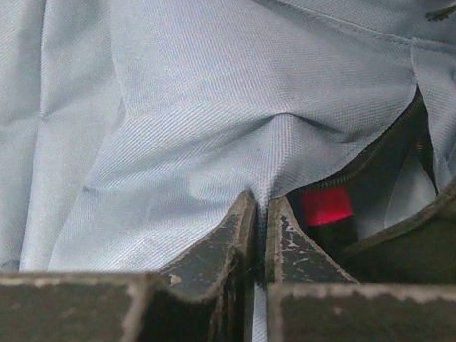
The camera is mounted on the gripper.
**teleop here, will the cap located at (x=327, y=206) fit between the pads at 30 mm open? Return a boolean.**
true

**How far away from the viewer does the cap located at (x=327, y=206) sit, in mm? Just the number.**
161

